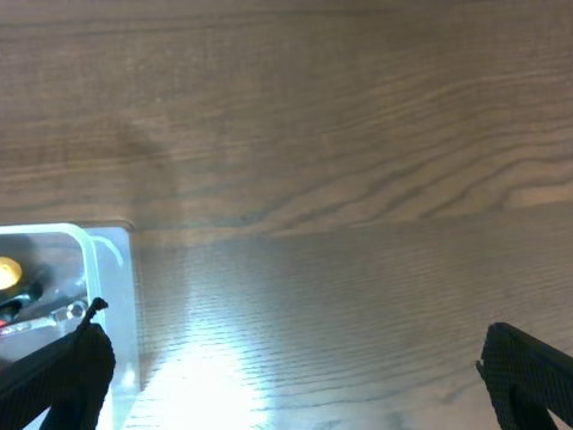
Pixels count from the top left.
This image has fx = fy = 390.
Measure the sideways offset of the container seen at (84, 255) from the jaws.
left by 19.1 cm

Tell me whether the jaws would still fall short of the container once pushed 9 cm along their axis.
yep

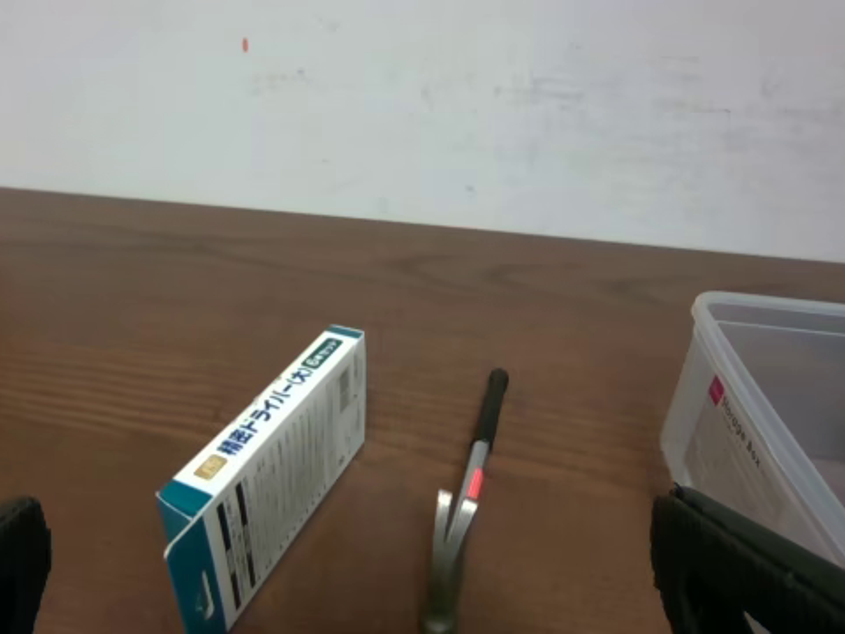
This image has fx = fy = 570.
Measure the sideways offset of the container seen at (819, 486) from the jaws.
right by 15.7 cm

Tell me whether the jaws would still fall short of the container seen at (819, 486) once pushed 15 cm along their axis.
nope

